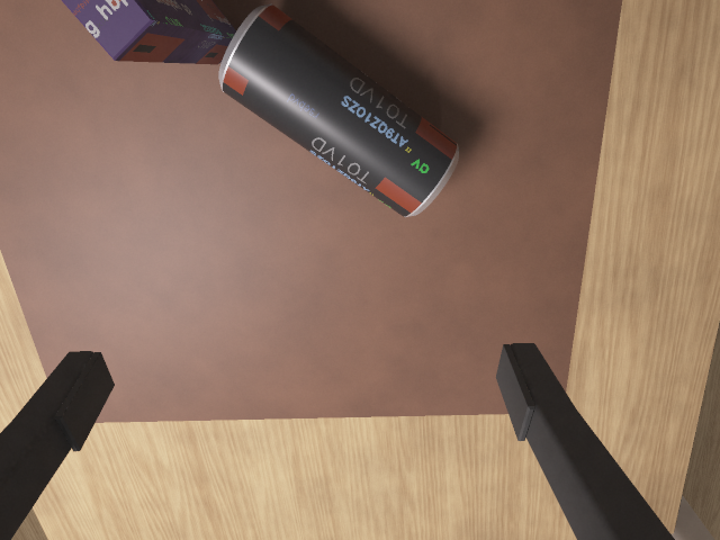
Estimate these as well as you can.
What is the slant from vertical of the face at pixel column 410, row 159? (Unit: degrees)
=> 77°
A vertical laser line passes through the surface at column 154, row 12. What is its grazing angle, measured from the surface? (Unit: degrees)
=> 1°
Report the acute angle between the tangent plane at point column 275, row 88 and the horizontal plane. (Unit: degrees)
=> 11°
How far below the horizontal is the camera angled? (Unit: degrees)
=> 67°
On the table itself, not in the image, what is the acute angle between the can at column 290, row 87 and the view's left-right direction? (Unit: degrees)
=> 35°
